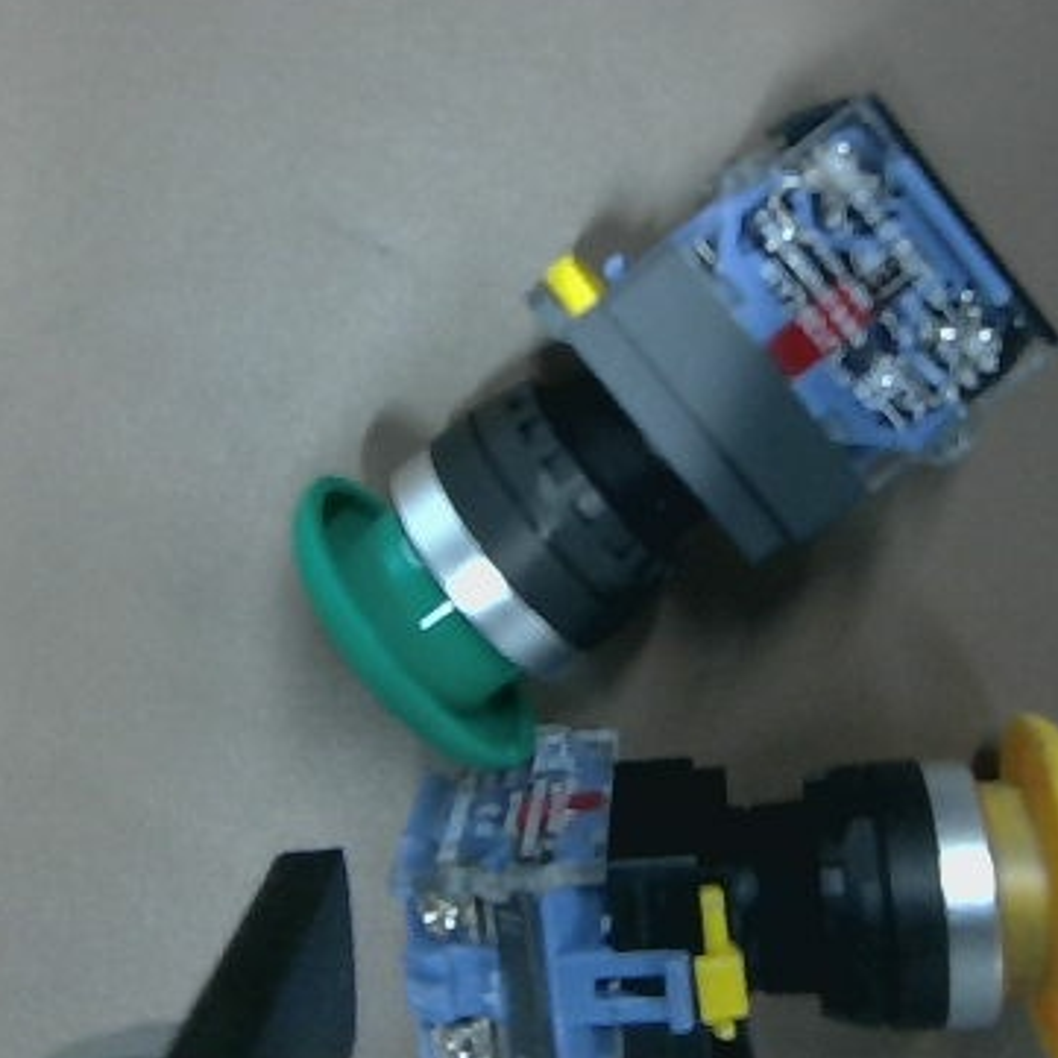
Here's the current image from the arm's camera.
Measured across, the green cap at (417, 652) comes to 1.3cm.
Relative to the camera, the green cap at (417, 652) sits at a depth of 14.5cm.
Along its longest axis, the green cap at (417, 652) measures 3.7cm.
